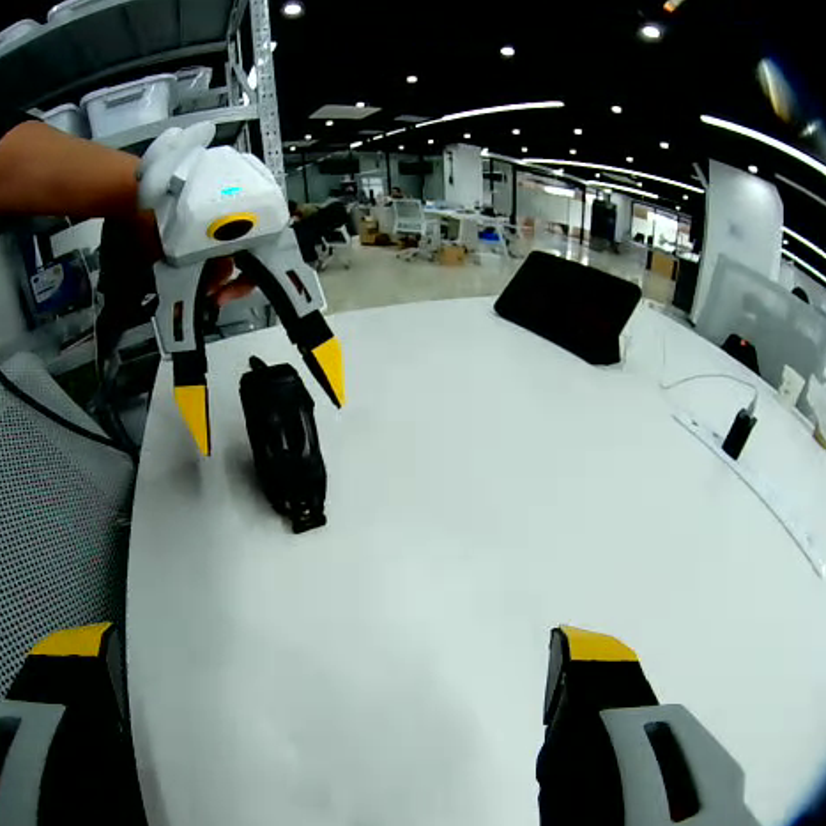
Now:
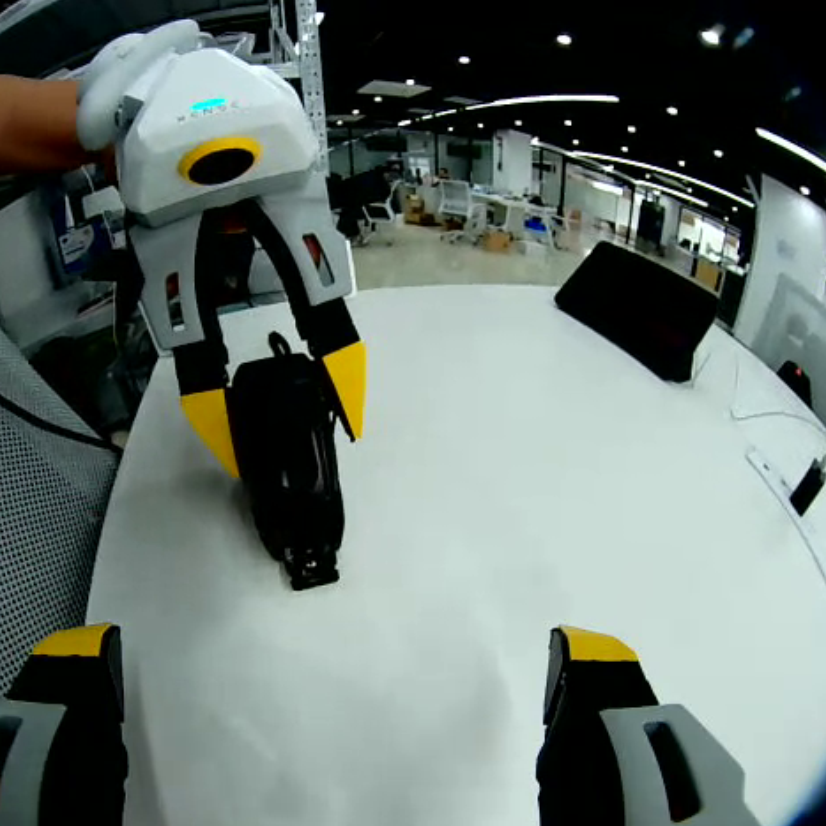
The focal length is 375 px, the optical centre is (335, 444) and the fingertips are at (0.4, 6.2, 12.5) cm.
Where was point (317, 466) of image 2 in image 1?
[305, 435]
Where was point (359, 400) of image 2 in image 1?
[340, 379]
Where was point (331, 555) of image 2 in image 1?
[319, 505]
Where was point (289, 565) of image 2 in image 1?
[289, 512]
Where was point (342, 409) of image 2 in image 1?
[328, 384]
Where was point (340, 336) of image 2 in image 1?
[320, 336]
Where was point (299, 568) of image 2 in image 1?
[297, 515]
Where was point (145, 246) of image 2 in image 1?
[165, 280]
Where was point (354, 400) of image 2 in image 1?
[337, 379]
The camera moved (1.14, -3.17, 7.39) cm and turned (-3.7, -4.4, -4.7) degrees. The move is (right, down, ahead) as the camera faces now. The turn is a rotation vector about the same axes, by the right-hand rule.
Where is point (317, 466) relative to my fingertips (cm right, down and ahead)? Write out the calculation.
Same point in image 1: (305, 435)
Lens distortion: small
With the camera's turn undone = (305, 435) rotated by (3.7, 4.4, 4.7) degrees = (336, 410)
Parallax in y = 410 - 466 = -56 px
Pixels from centre = 410 - 444 = -34 px
Depth = (focal length · move down - pixels from centre · move ahead) / parallax = (375 · (-3.17) - (-34) · 7.39) / (-56) = (-1188.75 - (-251.26)) / (-56) = -937.49 / (-56) = 16.7 cm
Right of the camera = (x - centre x) · depth / focal length = (317 - 335) · 16.7 / 375 = -0.8 cm
Down from the camera = (y - centre y) · depth / focal length = (466 - 444) · 16.7 / 375 = 1.0 cm
From the fingertips = (right, down, depth) - fingertips = (-0.8, 1.0, 16.7) - (0.4, 6.2, 12.5) = (-1.2, -5.2, 4.2) cm
Between the fingers? no
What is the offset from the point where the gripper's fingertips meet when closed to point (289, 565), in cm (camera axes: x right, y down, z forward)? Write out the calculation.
Same point in image 1: (289, 512)
Lens distortion: small
With the camera's turn undone = (289, 512) rotated by (3.7, 4.4, 4.7) degrees = (314, 484)
Parallax in y = 484 - 565 = -81 px
Pixels from centre = 484 - 444 = 40 px
Depth = (focal length · move down - pixels from centre · move ahead) / parallax = (375 · (-3.17) - 40 · 7.39) / (-81) = (-1188.75 - 295.6) / (-81) = -1484.35 / (-81) = 18.3 cm
Right of the camera ≈ -2.4 cm
Down from the camera ≈ 6.2 cm
From the fingertips = (right, down, depth) - fingertips = (-2.4, 6.2, 18.3) - (0.4, 6.2, 12.5) = (-2.8, 0.0, 5.8) cm
Between the fingers? no
